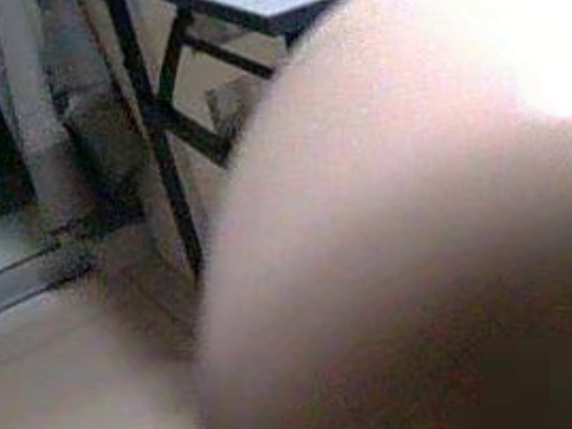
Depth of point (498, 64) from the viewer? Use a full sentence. The scene depth at point (498, 64) is 63 millimeters.
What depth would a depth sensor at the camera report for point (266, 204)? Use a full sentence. From where the picture was taken, point (266, 204) is about 72 millimeters away.
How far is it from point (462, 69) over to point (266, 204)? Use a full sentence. Going straight from point (462, 69) to point (266, 204) covers 19 millimeters.
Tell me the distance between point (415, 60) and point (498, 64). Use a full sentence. Point (415, 60) and point (498, 64) are 7 millimeters apart.
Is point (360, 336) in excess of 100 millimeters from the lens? no
